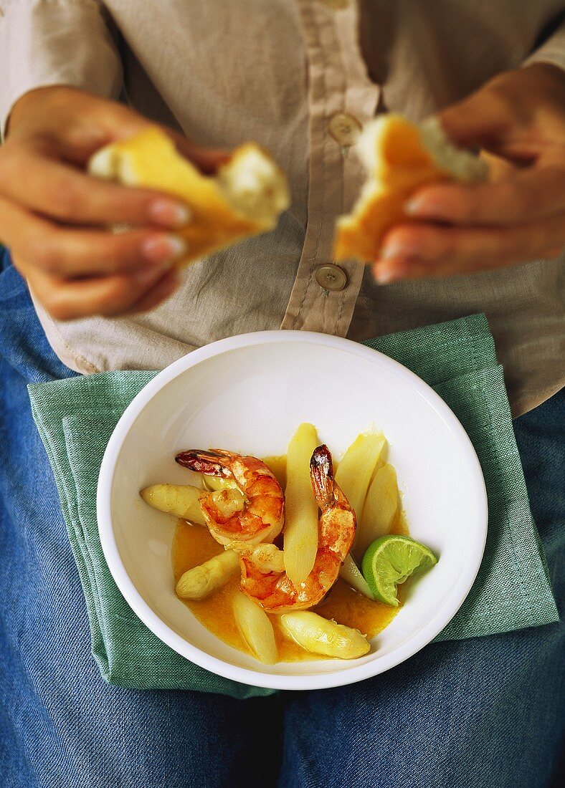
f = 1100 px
**The white bowl at x=264, y=425 to the green napkin at x=420, y=351, how far? Round it.**
10 cm.

**How far off is the cooked shrimp at x=325, y=557 from the lime wedge at x=393, y=564? Round it.**
4 cm.

**What's the camera depth reading for the cooked shrimp at x=325, y=557? Round it.**
56 cm.

**Range to the green napkin at x=420, y=351? Round it.**
63 cm.

**Is the white bowl nearer to the point the photo was taken from than the spot at pixel x=450, y=160? True or false?**
False.

**How far are the spot at pixel x=288, y=334 and the spot at pixel x=444, y=246 from each other? Round it.**
20 cm.

**Compared with the spot at pixel x=254, y=615, is the spot at pixel x=444, y=246 closer to the camera? True or false?**
True.

**Check: the lime wedge nearer than 120 cm to camera? True or false?**
True.

